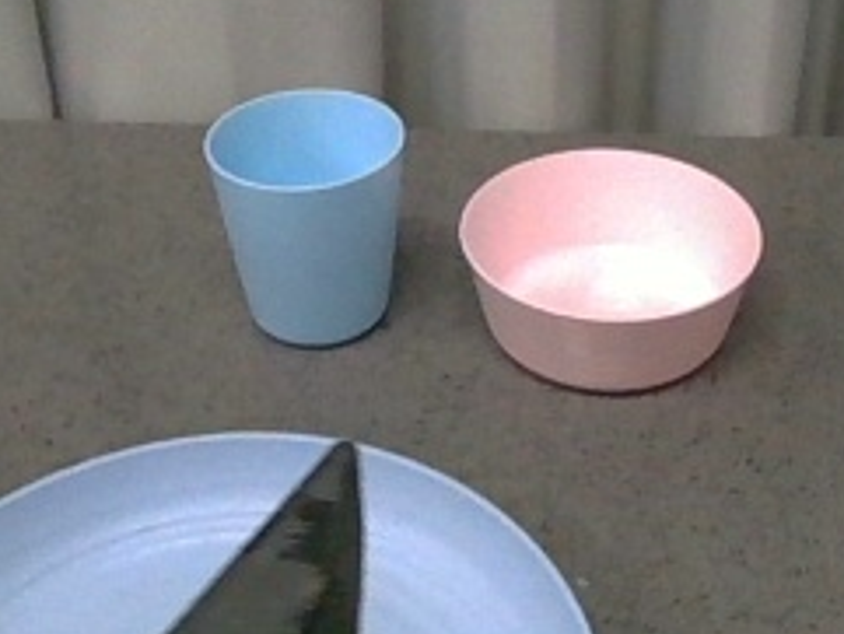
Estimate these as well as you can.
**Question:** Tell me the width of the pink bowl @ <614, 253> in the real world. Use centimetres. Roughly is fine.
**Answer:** roughly 11 centimetres

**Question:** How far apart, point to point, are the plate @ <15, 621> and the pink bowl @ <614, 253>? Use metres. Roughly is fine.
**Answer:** They're about 0.29 metres apart.

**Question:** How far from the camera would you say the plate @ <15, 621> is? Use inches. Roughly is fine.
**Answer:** Maybe 17 inches.

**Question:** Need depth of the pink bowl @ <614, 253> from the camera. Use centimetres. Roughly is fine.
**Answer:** Around 61 centimetres.

